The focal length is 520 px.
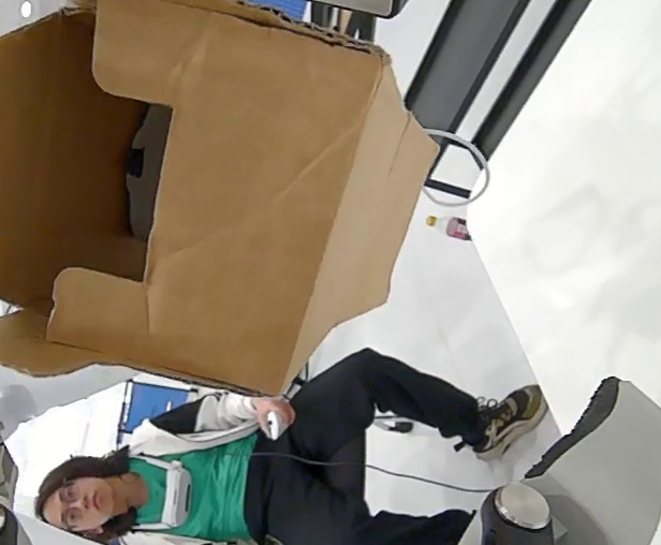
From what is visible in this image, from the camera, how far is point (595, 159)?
0.46m

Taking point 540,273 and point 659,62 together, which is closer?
point 659,62

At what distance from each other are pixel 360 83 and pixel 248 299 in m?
0.05

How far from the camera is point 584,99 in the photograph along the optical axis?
487 millimetres

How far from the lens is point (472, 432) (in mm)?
1385

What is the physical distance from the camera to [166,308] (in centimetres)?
12.1

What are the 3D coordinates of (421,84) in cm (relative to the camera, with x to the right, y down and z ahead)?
(23.2, -52.1, 156.9)

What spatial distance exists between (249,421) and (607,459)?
1268mm

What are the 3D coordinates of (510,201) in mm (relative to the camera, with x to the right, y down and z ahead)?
(171, -68, 549)

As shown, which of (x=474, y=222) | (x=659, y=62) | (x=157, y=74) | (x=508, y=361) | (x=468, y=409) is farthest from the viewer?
(x=508, y=361)

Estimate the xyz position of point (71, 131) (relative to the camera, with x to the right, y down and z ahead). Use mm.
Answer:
(-68, -36, 131)

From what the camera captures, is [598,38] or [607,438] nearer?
[607,438]

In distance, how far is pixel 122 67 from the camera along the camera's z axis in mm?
112

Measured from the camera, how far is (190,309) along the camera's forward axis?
0.400 feet

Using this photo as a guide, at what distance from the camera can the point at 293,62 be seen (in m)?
0.11

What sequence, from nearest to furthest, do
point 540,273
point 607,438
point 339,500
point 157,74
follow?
1. point 607,438
2. point 157,74
3. point 540,273
4. point 339,500

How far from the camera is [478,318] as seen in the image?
1.75 m

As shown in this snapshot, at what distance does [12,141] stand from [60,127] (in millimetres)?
16

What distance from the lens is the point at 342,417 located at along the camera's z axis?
122.3cm

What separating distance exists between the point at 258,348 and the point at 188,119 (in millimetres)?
54

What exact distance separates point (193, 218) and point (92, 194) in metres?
0.05

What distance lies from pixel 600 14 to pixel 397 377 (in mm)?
950
